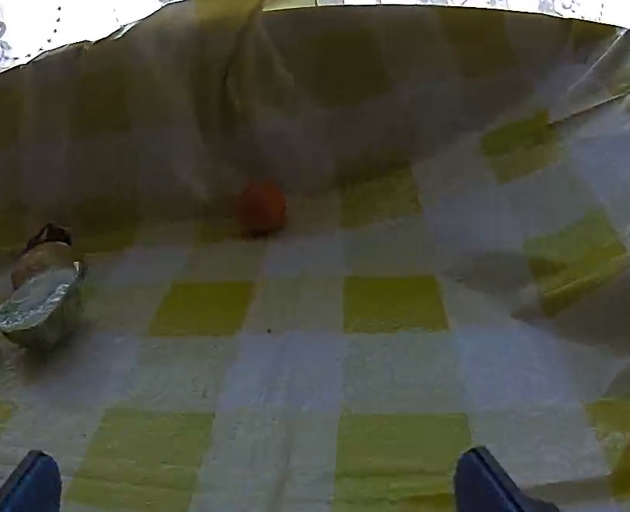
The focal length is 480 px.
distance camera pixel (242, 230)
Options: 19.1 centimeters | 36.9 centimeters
36.9 centimeters
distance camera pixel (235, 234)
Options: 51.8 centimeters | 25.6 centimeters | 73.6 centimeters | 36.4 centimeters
36.4 centimeters
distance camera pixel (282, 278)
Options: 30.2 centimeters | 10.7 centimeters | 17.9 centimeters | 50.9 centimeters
30.2 centimeters
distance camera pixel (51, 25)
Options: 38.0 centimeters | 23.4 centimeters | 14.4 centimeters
38.0 centimeters
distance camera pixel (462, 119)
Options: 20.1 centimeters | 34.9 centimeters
34.9 centimeters
